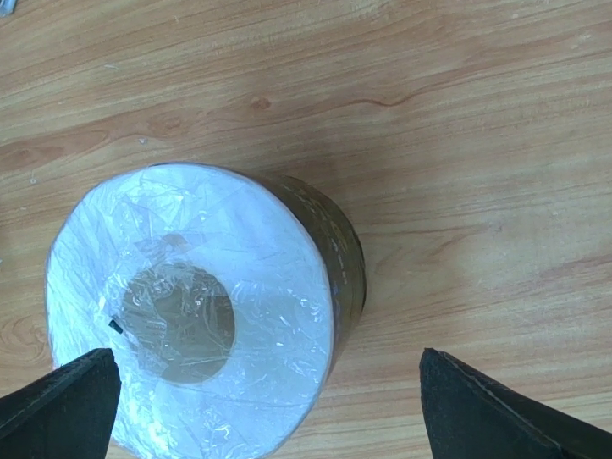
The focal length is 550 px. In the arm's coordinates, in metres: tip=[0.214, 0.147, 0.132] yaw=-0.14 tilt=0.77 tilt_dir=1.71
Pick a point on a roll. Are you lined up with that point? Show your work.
Roll: pixel (206, 273)
Where the gripper would land, going straight down: (278, 352)
Gap right in the picture ~ -0.022 m
Gap up in the picture ~ 0.023 m
Picture right, in the arm's axes = (cos(yaw), sin(yaw)) = (cos(-0.14), sin(-0.14)) = (0.990, -0.140)
Picture up, in the arm's axes = (-sin(yaw), cos(yaw)) = (0.140, 0.990)
Move = gap right * picture right + gap up * picture up = -0.022 * (0.990, -0.140) + 0.023 * (0.140, 0.990) = (-0.019, 0.026) m
Goal = tip + move = (0.214, 0.147) + (-0.019, 0.026) = (0.195, 0.173) m
Distance to move = sqrt((-0.019)**2 + 0.026**2) = 0.032 m
Lined up (within 0.02 m)? 0.032 >= 0.02, so no
